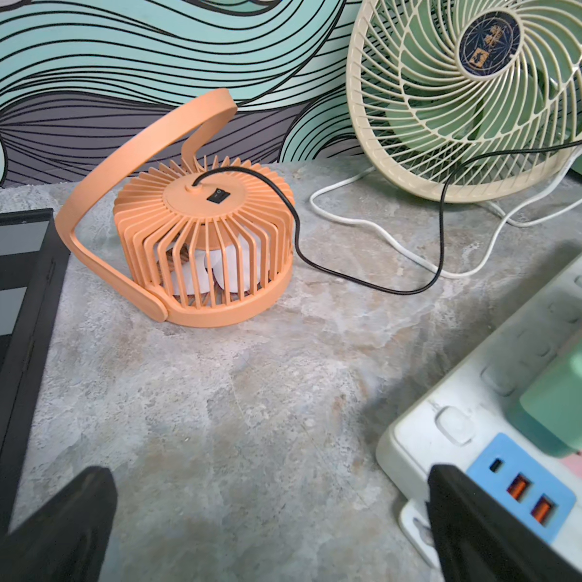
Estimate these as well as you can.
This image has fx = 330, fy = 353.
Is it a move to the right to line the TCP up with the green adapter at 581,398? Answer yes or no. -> yes
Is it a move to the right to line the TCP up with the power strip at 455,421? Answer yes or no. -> yes
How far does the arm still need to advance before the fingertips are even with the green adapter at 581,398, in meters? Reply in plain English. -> Ignoring sideways offset, the green adapter at 581,398 is ahead of the fingertips along the tool axis by 0.032 m.
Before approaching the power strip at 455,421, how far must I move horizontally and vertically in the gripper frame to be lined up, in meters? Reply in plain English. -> In the end effector's frame, pointing the fingers straight at the power strip at 455,421 calls for a shift of 0.087 m to the right and 0.032 m down.
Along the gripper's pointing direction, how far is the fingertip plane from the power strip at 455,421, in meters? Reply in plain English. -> Projected onto the approach axis, the distance from the fingertips to the power strip at 455,421 comes to 0.050 m.
